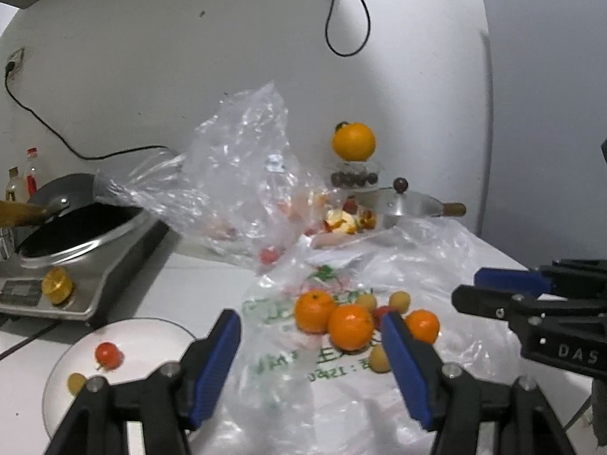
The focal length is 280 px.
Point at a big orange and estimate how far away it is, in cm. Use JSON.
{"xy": [353, 142], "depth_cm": 55.5}
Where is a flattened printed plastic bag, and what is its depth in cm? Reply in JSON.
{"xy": [310, 405], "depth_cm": 19.5}
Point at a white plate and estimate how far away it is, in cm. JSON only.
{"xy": [139, 329], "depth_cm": 23.8}
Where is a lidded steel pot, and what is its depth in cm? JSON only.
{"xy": [399, 204], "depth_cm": 46.6}
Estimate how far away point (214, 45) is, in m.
0.505
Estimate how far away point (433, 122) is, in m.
0.700
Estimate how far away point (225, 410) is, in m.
0.184
